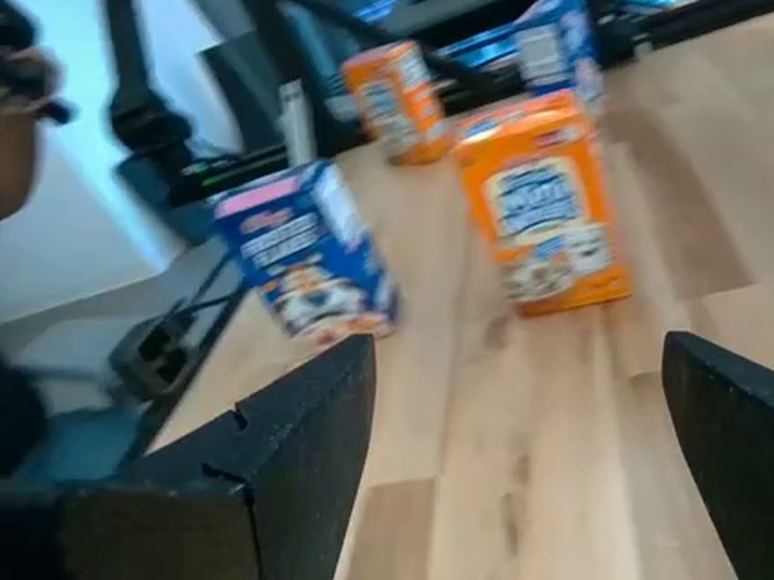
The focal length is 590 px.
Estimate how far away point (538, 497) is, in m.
0.267
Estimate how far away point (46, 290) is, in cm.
320.2
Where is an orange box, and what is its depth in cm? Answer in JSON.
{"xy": [525, 152], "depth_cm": 30.8}
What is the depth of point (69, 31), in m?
2.565
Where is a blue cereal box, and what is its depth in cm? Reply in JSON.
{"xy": [288, 221], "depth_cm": 36.2}
